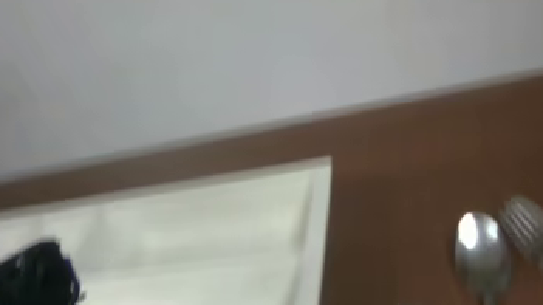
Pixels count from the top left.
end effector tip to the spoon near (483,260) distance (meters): 0.373
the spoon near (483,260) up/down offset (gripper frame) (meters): down 0.239
